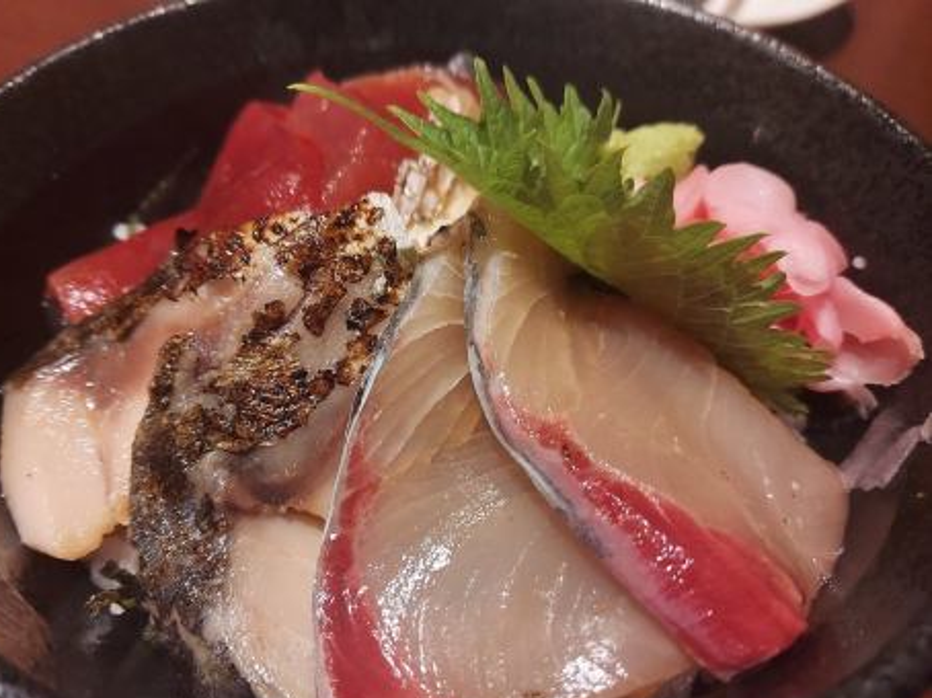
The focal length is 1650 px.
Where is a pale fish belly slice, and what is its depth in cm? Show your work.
Pixel: (261, 458)
Edge pixels: (204, 668), (327, 216)
Apparent size = sqrt((327 - 204)**2 + (668 - 216)**2) = 468 px
True size ~ 6.2 cm
Depth = focal length * true size / apparent size = 1650 * 6.2 / 468 = 21.9 cm
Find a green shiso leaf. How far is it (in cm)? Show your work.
Pixel: (616, 216)
Edge pixels: (296, 85), (826, 368)
Apparent size = sqrt((826 - 296)**2 + (368 - 85)**2) = 601 px
True size ~ 7.9 cm
Depth = focal length * true size / apparent size = 1650 * 7.9 / 601 = 21.7 cm
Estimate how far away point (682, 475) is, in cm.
21.0
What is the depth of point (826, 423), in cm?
25.0
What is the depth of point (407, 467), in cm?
21.5
